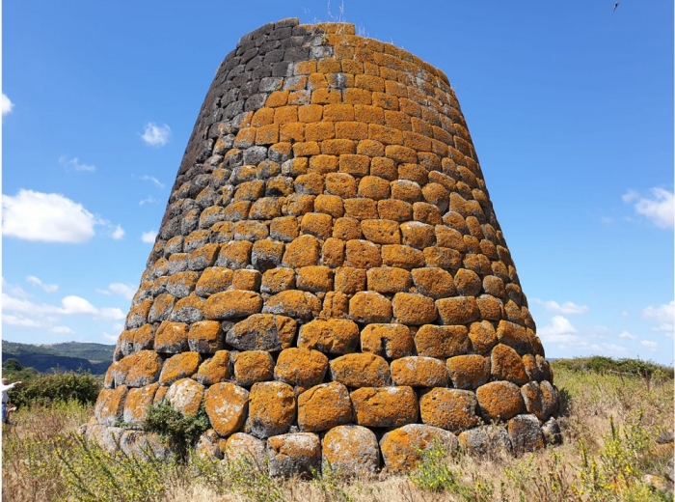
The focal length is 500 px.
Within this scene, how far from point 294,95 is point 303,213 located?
1333 millimetres

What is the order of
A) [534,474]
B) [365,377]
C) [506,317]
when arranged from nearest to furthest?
[534,474]
[365,377]
[506,317]

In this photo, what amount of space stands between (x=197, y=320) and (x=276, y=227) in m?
1.02

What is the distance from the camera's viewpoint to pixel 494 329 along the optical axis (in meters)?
4.36

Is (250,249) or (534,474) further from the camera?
(250,249)

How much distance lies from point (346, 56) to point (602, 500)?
14.0 ft

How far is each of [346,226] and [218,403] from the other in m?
1.73

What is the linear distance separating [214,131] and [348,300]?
2443mm

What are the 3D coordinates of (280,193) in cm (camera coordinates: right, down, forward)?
(-51, -51, 447)

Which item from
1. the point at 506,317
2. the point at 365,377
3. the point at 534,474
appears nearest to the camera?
the point at 534,474

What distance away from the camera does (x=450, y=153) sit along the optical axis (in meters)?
5.17

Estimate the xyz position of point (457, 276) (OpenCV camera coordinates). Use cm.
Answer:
(105, 22, 439)

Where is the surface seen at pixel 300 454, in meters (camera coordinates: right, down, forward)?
(-0.26, 1.41, 3.49)

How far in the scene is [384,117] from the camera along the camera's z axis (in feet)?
15.9

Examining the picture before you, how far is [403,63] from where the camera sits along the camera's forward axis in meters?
5.32

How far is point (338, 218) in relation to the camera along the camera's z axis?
4.29 meters

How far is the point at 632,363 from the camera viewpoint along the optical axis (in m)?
13.0

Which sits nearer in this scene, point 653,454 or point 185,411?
point 653,454

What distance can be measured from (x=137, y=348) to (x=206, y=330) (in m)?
0.95

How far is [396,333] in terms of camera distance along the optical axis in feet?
12.7

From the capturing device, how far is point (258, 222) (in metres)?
4.39

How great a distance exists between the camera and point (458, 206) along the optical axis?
486cm

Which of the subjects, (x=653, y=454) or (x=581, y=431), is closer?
(x=653, y=454)
